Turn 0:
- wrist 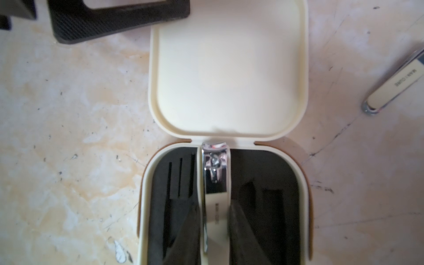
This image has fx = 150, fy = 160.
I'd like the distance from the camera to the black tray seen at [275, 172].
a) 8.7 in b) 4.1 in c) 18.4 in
b
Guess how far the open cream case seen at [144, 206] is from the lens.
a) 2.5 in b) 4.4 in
b
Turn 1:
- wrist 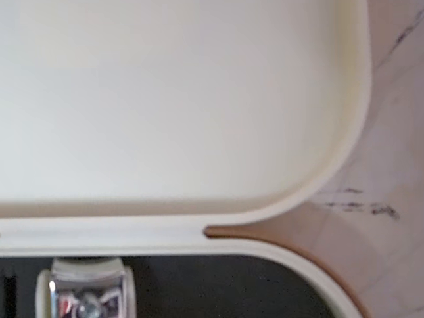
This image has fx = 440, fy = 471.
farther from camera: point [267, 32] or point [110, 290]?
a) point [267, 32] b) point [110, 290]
a
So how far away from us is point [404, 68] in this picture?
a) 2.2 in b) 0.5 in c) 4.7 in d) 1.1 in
c
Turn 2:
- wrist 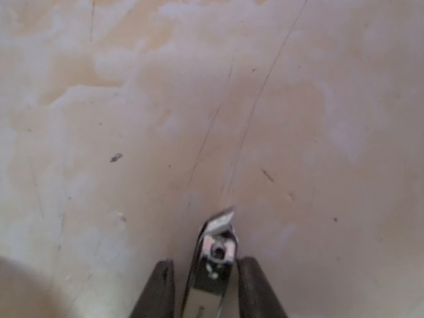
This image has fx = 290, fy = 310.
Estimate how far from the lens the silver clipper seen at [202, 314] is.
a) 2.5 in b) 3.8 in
b
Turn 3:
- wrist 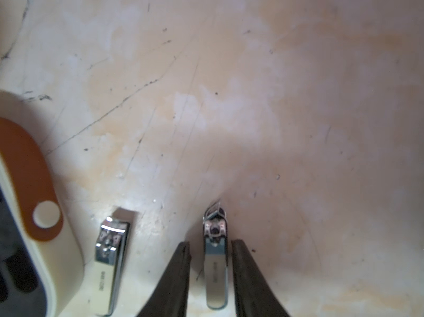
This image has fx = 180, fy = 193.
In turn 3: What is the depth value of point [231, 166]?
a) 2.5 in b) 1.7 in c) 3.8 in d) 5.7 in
c
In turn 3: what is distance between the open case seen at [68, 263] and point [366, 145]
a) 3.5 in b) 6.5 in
b
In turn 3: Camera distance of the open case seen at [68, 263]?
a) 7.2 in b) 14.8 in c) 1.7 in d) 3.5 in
d
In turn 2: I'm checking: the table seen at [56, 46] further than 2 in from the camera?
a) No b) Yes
b
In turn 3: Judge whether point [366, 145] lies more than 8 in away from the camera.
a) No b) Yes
a
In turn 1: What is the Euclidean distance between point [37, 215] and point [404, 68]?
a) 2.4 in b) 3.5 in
b
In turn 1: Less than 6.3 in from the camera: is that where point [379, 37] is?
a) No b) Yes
b
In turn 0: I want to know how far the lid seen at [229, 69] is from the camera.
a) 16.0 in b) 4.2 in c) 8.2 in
b
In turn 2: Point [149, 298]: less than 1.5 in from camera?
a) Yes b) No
b
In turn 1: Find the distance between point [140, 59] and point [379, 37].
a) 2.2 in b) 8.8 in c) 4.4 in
a
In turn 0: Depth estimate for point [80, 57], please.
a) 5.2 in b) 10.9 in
a
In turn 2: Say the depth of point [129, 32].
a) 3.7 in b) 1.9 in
a
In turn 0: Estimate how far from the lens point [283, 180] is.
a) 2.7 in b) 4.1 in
b
